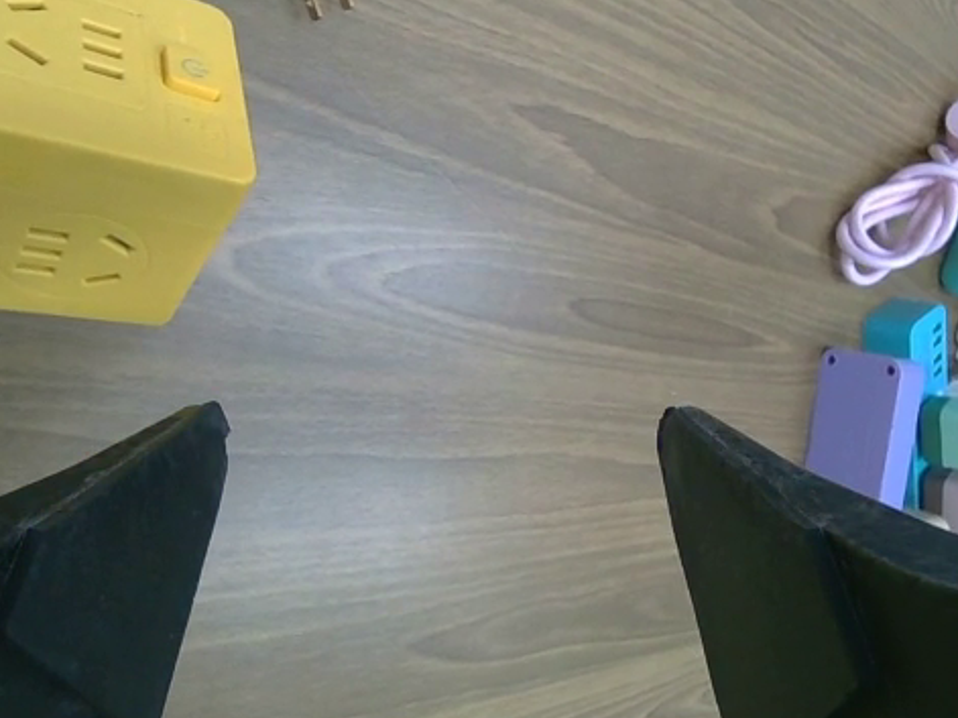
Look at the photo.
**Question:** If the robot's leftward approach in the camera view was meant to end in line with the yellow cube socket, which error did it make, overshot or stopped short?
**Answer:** stopped short

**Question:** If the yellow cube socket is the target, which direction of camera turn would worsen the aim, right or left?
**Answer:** right

